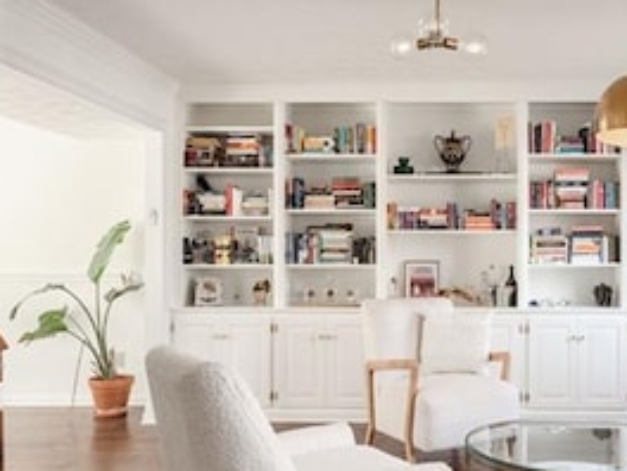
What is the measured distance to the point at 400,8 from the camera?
3687mm

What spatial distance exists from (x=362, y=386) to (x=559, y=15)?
288cm

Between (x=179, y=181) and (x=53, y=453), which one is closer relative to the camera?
(x=53, y=453)

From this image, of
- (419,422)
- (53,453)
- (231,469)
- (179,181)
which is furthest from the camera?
(179,181)

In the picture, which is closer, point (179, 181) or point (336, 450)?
point (336, 450)

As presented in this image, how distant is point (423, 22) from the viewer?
293cm

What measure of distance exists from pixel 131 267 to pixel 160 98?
4.69 feet

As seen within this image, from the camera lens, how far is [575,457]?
2684 millimetres

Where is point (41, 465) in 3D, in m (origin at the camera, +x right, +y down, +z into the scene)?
(-1.52, 1.34, 4.38)

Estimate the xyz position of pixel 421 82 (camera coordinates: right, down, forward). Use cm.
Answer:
(82, -111, 514)

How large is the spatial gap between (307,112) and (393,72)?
95 cm

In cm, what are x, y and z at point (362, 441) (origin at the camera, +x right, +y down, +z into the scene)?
(33, 133, 447)

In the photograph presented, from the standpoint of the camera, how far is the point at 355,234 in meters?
5.57

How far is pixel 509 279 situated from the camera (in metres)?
5.21

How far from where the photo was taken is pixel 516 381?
4903mm

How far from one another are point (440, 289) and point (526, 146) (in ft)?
4.18

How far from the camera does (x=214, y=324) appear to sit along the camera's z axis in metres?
5.39

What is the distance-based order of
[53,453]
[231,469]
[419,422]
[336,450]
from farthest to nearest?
[53,453] → [419,422] → [336,450] → [231,469]

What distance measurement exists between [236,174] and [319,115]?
0.80m

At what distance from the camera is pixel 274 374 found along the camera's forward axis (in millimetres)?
5273

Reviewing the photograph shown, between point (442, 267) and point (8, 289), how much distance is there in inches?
138

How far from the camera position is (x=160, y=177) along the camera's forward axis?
212 inches

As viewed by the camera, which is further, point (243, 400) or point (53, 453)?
point (53, 453)
